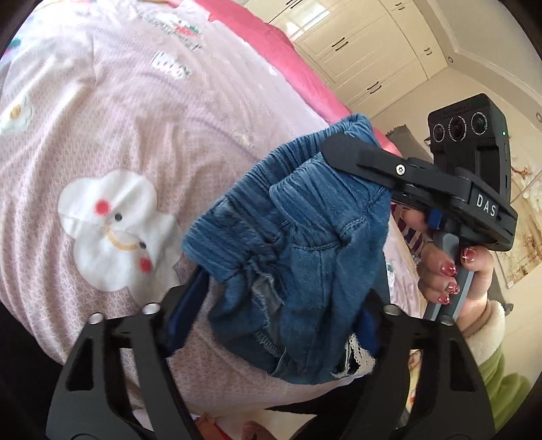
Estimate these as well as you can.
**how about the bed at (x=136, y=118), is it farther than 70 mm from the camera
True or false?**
True.

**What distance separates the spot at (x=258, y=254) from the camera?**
Around 112 mm.

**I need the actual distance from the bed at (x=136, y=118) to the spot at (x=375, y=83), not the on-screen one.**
Around 3156 mm.

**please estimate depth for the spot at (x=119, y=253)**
Around 96 mm.

